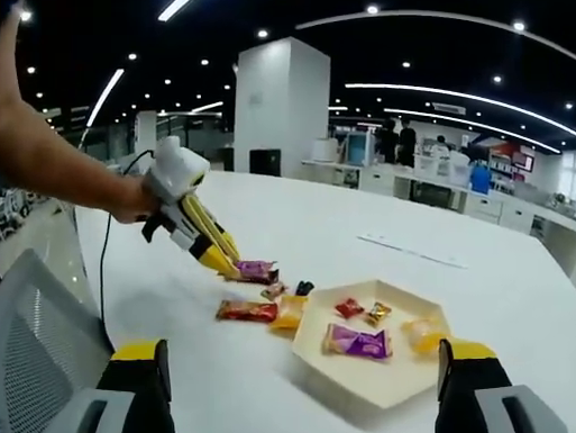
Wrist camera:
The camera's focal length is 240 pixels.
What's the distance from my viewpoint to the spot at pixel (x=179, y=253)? 0.496 meters
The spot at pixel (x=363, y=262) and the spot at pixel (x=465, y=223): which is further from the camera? the spot at pixel (x=465, y=223)
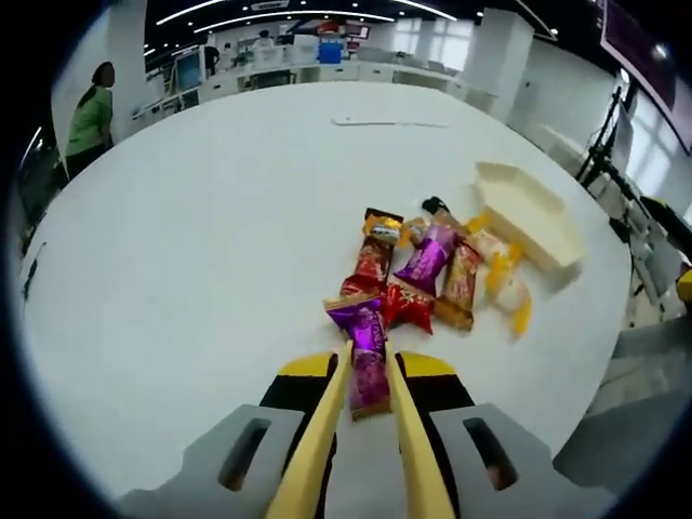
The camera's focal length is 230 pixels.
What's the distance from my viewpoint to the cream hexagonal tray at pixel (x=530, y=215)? 0.276 meters
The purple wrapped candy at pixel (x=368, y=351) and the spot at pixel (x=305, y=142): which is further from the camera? the spot at pixel (x=305, y=142)
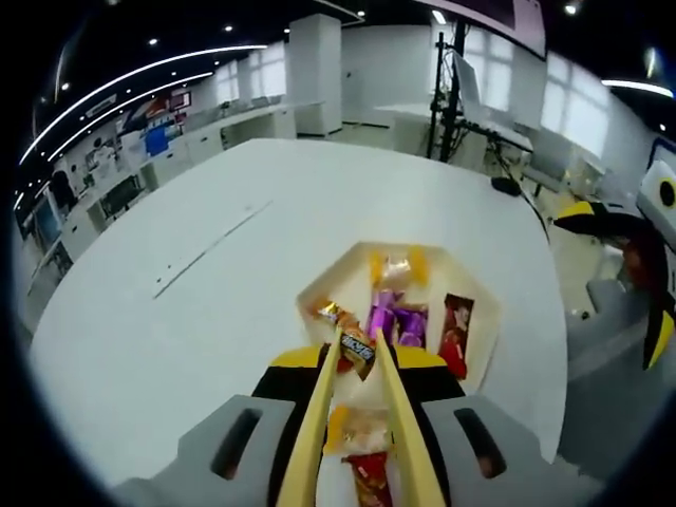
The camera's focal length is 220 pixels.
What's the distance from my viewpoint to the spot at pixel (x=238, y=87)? 3.907 meters
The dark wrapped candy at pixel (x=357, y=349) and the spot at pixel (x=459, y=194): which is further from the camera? the spot at pixel (x=459, y=194)
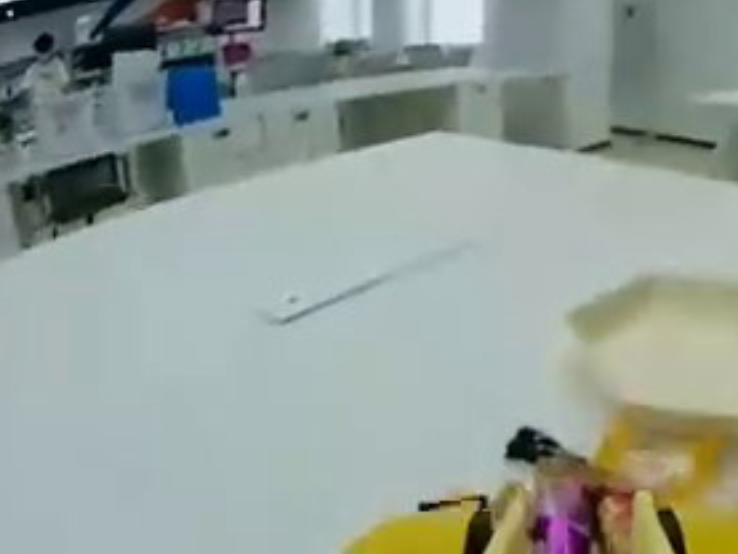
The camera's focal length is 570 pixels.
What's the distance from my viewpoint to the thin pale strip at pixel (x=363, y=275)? 0.598 meters
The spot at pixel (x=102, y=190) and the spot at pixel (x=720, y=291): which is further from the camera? the spot at pixel (x=102, y=190)
